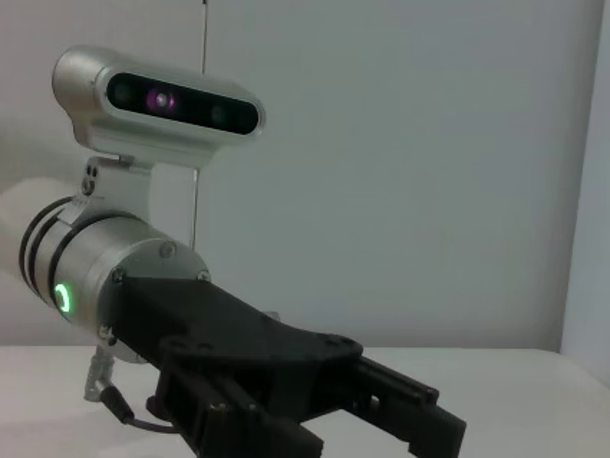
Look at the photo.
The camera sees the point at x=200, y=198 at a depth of 741 mm.
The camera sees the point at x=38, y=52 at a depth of 687 mm.
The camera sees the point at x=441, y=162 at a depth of 775 mm.
